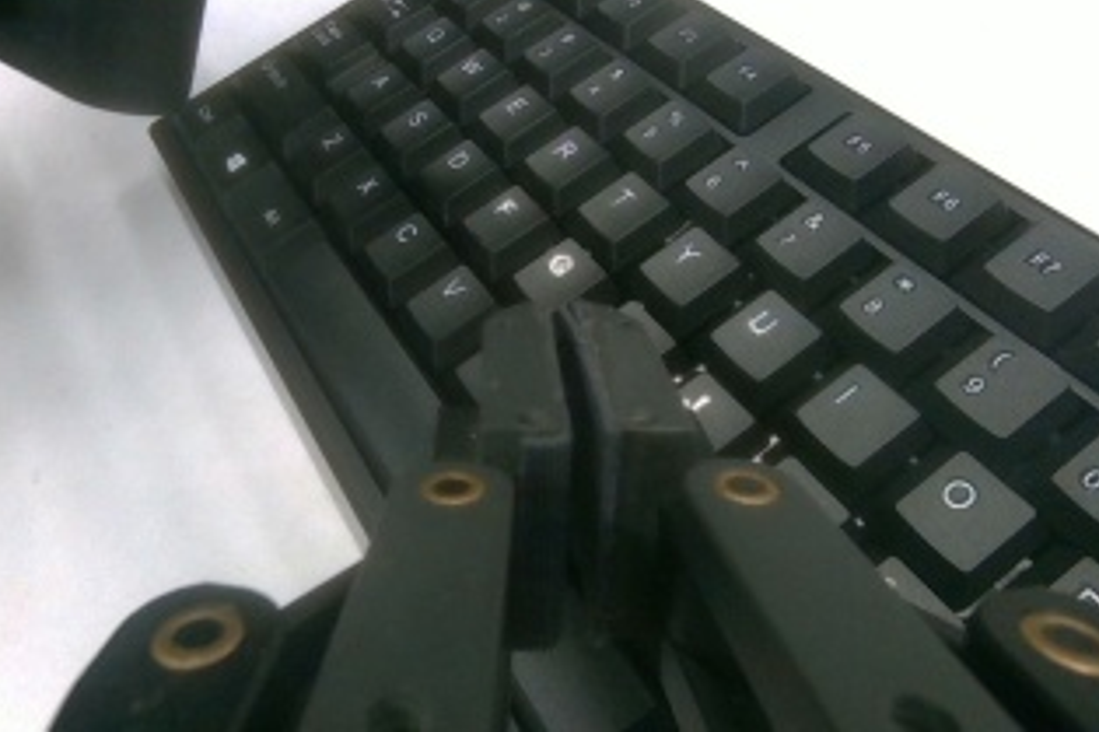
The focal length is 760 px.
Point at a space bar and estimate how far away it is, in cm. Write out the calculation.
Location: (379, 390)
Endpoints: (317, 373), (389, 331)
Size in the image = √((389 - 317)² + (373 - 331)²) = 83 px
True size ≈ 1.6 cm
Depth = focal length · true size / size in the image = 760 · 1.6 / 83 = 14.7 cm
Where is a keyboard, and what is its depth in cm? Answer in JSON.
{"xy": [530, 134], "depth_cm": 16.6}
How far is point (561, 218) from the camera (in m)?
0.16
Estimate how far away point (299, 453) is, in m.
0.16
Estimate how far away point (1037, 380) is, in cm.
11.3
